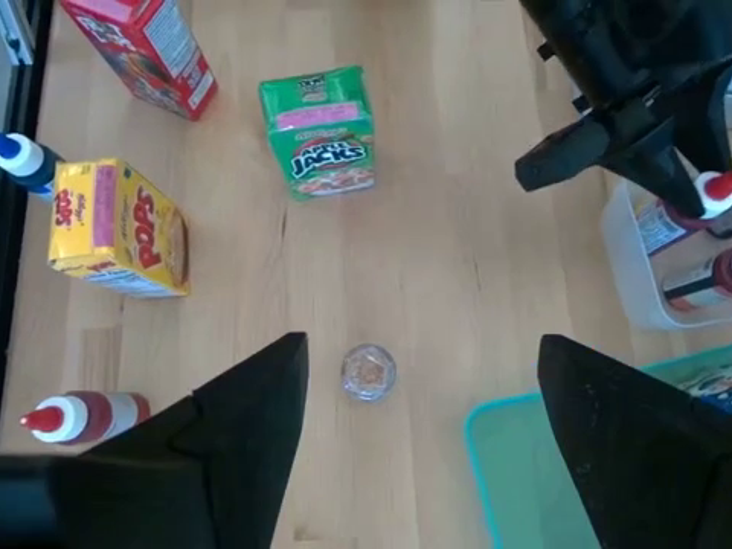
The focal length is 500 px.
the small jar near 368,371 real width (centimeters): 3.8
the small jar near 368,371 → the green tray near 508,443 length (centimeters): 13.3
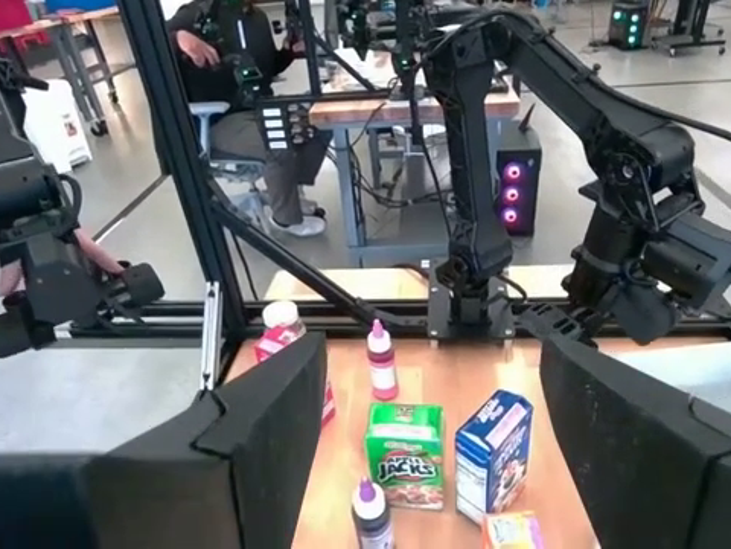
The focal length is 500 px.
the green carton near 404,455 real width (centimeters): 7.2
the person near 235,46 → the green carton near 404,455 length (centimeters): 182.6
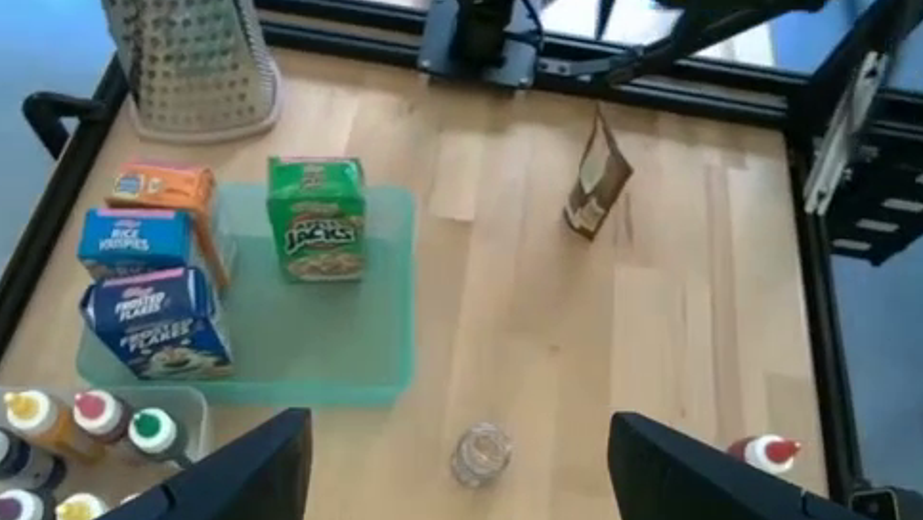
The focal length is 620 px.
the jar near 482,454 real width (centimeters): 3.9
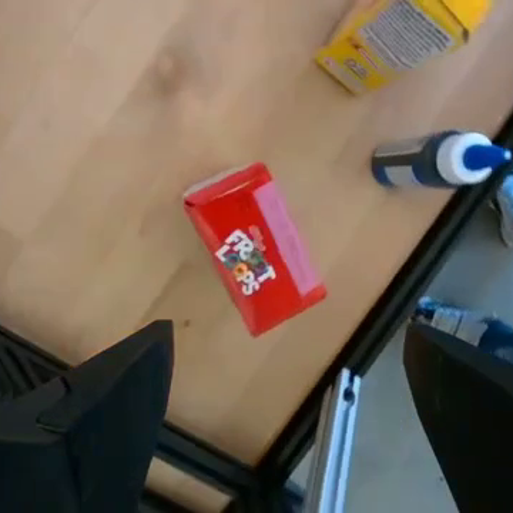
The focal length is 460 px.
the carton near 254,250 real width (centimeters): 4.0
